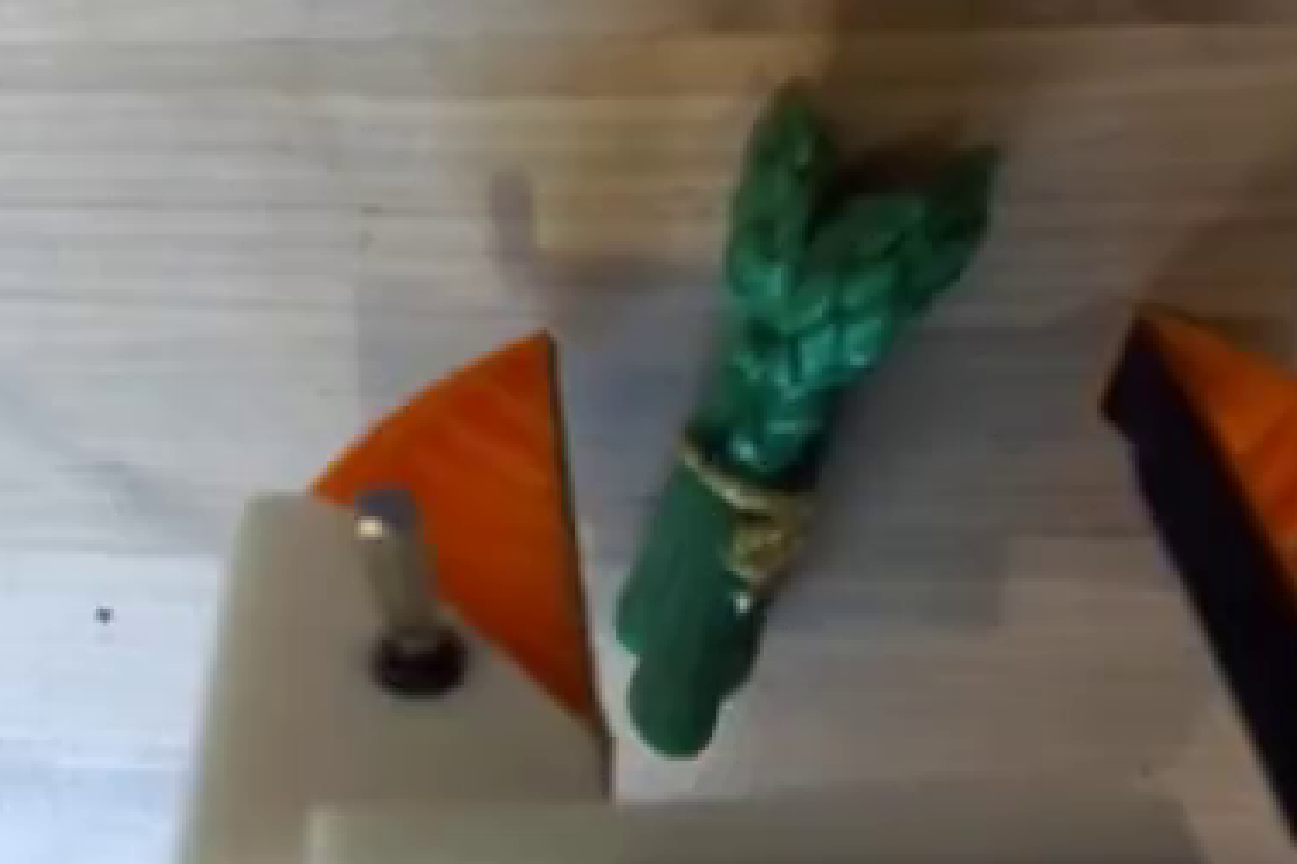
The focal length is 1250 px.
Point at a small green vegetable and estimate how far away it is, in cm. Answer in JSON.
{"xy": [772, 449], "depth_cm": 18.3}
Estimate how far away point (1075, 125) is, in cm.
18.3
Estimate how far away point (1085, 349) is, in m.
0.19
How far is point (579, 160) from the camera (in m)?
0.19
